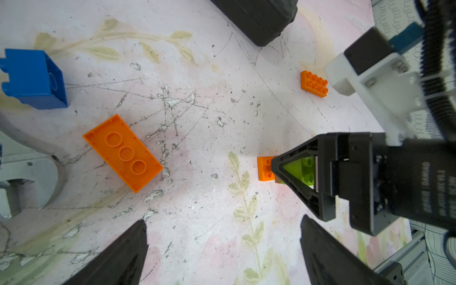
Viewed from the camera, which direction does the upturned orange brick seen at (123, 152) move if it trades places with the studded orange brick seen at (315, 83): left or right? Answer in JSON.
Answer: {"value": "right"}
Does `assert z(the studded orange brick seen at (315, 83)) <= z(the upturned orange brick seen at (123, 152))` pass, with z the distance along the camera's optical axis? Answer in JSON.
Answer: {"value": "no"}
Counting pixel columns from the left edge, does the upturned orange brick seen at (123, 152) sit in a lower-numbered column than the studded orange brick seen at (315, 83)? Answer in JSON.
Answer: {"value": "yes"}
